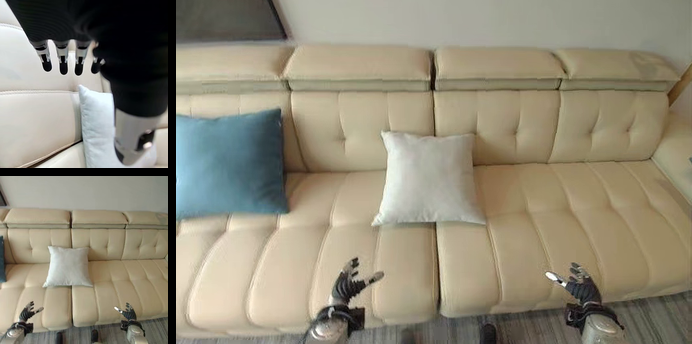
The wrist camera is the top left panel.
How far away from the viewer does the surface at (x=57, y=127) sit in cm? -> Roughly 37.9 cm
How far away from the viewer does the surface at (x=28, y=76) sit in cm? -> Roughly 33.3 cm
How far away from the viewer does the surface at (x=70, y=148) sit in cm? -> Roughly 39.5 cm
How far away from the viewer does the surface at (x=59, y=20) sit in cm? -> Roughly 6.7 cm
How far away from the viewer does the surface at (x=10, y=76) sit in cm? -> Roughly 30.4 cm
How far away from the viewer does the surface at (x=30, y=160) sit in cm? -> Roughly 29.6 cm
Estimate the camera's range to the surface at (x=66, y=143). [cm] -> Roughly 39.6 cm
